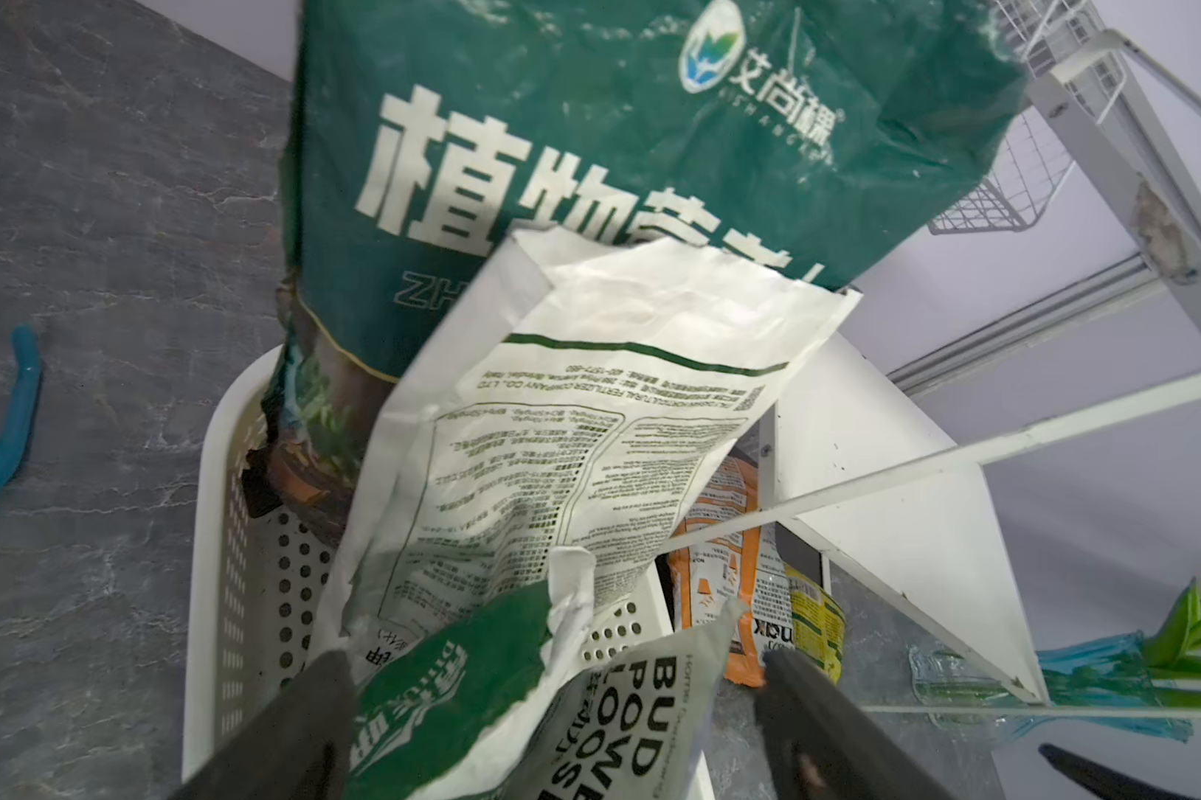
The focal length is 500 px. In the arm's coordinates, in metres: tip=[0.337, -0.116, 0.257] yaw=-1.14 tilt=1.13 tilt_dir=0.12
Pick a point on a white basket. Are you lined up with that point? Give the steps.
White basket: pixel (258, 562)
Where the gripper would land if lowered vertically: (386, 702)
Gap right in the picture ≈ -0.043 m
Gap up in the picture ≈ 0.068 m
Picture right, in the arm's axes = (cos(yaw), sin(yaw)) = (cos(-1.14), sin(-1.14)) = (0.418, -0.909)
Picture up, in the arm's axes = (-sin(yaw), cos(yaw)) = (0.909, 0.418)
Move = gap right * picture right + gap up * picture up = -0.043 * (0.418, -0.909) + 0.068 * (0.909, 0.418) = (0.044, 0.068) m
Target = tip + move = (0.337, -0.116) + (0.044, 0.068) = (0.381, -0.048) m
Distance to move = sqrt(0.044^2 + 0.068^2) = 0.081 m
Lined up (within 0.02 m)? 0.081 >= 0.02, so no
